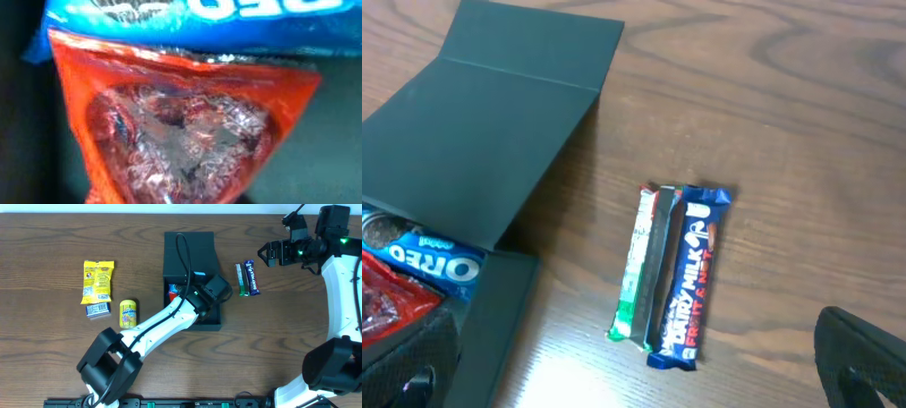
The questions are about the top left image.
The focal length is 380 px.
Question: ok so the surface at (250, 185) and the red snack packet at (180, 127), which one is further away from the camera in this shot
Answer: The surface at (250, 185)

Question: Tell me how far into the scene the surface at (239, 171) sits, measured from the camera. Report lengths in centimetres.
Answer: 13.7 centimeters

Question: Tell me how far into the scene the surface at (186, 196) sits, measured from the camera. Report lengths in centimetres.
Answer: 13.7 centimeters

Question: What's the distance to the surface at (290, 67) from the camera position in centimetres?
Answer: 15.4 centimeters

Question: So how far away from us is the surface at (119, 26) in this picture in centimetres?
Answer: 14.9 centimeters

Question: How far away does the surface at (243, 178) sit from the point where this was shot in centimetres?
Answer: 13.7 centimeters

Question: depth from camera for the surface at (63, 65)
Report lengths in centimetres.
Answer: 15.5 centimeters

